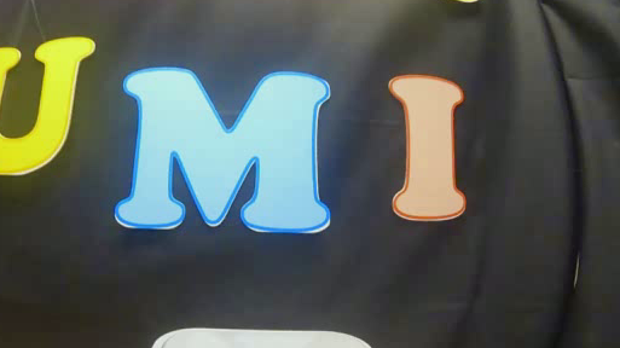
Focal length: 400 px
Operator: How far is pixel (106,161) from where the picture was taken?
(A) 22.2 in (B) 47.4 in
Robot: A
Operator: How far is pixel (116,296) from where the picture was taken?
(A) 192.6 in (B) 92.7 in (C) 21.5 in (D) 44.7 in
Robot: C
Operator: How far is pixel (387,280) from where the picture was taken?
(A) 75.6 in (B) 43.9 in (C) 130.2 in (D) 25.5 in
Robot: D
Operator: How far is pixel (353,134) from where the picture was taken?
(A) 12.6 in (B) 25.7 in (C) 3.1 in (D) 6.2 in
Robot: B
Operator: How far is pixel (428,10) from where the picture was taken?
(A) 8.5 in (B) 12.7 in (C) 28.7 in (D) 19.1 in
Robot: C
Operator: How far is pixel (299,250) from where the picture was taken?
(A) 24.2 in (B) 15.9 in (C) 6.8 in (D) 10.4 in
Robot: A
